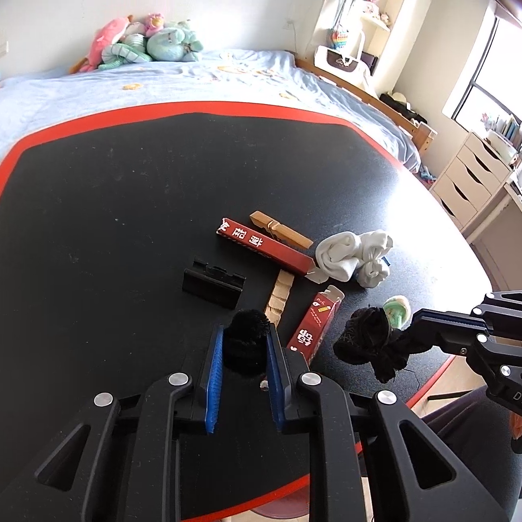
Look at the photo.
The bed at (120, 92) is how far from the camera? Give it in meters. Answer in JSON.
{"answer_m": 0.518}
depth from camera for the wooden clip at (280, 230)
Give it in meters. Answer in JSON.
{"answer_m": 0.204}
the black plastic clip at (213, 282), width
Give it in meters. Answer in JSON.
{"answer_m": 0.026}
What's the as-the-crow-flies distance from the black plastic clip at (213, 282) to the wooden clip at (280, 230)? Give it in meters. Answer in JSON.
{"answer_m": 0.079}
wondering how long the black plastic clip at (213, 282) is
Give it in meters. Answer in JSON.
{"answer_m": 0.040}
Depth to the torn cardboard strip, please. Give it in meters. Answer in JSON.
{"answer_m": 0.177}
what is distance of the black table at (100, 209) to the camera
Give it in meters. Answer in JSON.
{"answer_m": 0.194}
